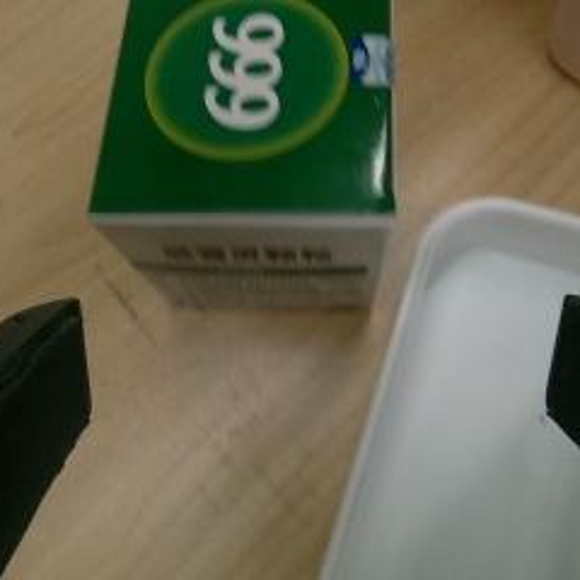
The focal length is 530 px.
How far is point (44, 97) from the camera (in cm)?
24.2
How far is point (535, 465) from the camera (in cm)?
17.1
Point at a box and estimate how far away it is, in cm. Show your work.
Pixel: (242, 199)
Edge pixels: (102, 153), (392, 153)
Apparent span = 392 − 102 = 290 px
True span ≈ 7.3 cm
Depth = focal length × true span ÷ apparent span = 530 × 7.3 ÷ 290 = 13.3 cm
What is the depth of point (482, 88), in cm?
21.7
